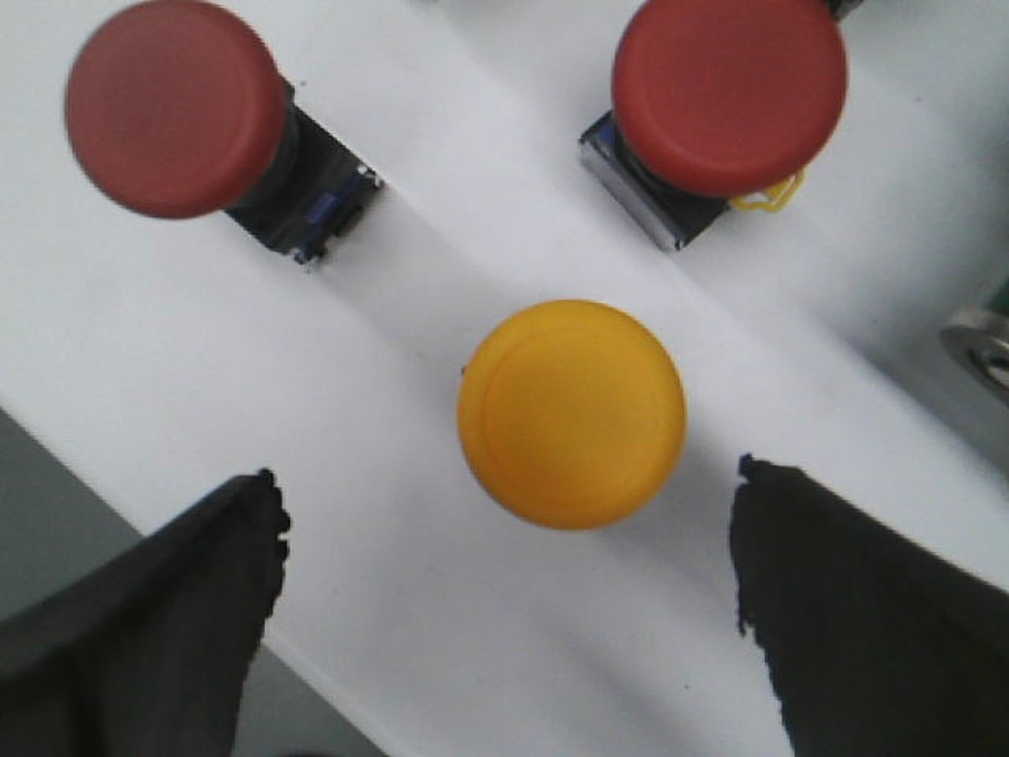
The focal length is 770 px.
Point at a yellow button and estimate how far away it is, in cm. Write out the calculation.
Location: (571, 412)
Opposite edges: (457, 414), (686, 414)
Apparent span = 686 - 457 = 229 px
Physical span ≈ 3.8 cm
Distance from the camera = focal length × physical span / apparent span = 770 × 3.8 / 229 = 12.8 cm
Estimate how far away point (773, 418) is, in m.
0.20
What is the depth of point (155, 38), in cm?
13.1
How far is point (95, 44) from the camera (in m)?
0.13
